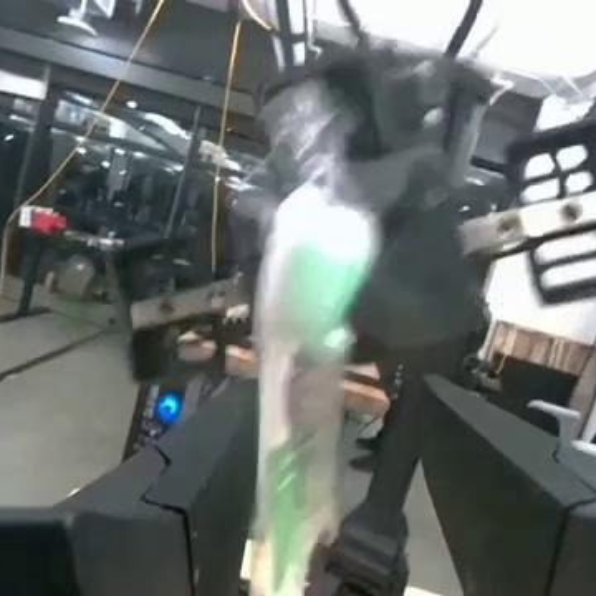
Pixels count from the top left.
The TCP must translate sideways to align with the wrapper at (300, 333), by 0.9 centimetres left.
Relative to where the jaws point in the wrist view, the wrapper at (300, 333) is 1.4 centimetres up.
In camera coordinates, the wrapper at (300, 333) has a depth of 10.3 centimetres.
